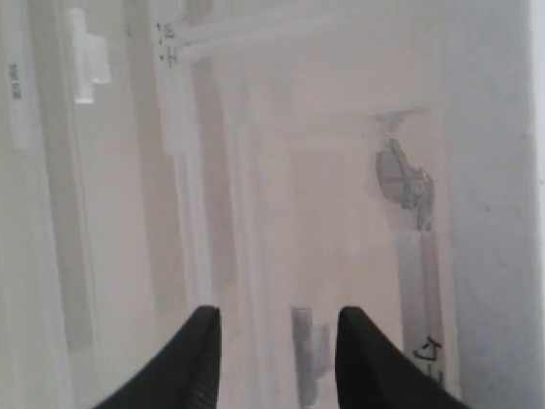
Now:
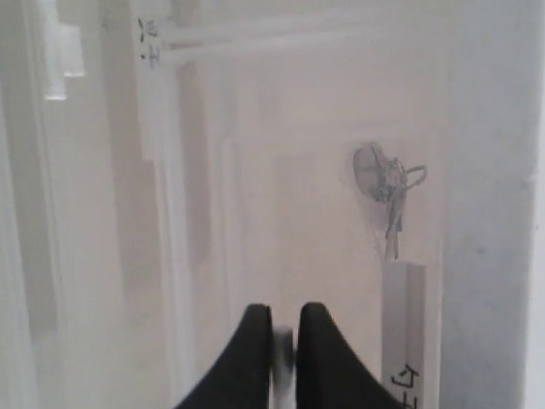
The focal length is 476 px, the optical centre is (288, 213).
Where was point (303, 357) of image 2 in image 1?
on the gripper
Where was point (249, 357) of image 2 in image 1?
on the gripper
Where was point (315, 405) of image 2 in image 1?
on the gripper
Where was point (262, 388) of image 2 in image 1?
on the gripper
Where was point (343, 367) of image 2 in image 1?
on the gripper
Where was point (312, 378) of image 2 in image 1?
on the gripper
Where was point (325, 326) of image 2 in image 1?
on the gripper
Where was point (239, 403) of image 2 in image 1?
on the gripper
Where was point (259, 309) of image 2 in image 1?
on the gripper
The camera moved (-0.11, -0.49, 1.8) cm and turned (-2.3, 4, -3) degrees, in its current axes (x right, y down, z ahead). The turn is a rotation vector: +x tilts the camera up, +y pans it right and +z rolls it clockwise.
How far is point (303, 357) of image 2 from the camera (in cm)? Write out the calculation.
In image 1: it moves with the camera, so can't triangulate
Depth by eye ≈ 9.5 cm
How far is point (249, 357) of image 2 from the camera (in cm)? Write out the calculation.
In image 1: it moves with the camera, so can't triangulate
Depth by eye ≈ 9.0 cm
